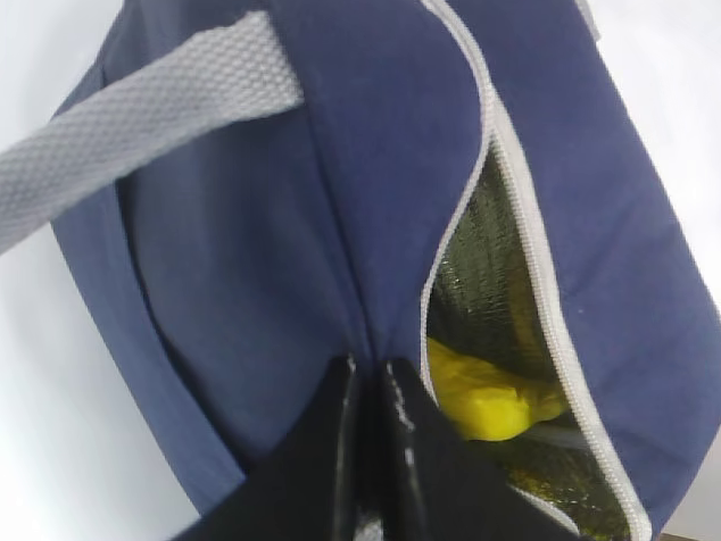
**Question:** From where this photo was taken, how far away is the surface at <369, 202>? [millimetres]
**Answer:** It's 108mm away.

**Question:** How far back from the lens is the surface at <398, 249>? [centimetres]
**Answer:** Approximately 11.1cm.

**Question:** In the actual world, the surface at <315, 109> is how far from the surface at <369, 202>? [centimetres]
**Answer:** About 2.0cm, straight-line.

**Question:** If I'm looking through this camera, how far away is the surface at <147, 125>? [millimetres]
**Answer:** Roughly 96mm from the viewpoint.

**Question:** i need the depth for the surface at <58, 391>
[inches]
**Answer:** Approximately 9.7in.

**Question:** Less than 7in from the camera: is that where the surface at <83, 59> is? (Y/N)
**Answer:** N

